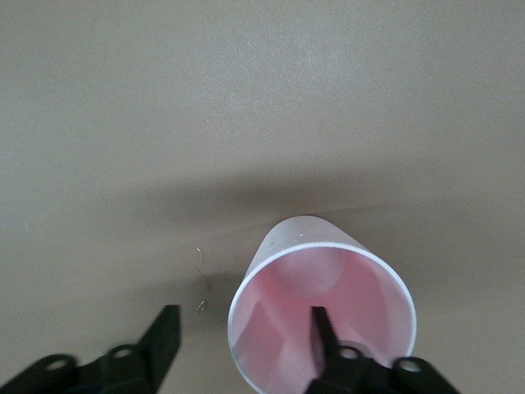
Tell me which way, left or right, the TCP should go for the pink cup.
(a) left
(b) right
b
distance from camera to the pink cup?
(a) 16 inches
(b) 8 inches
b
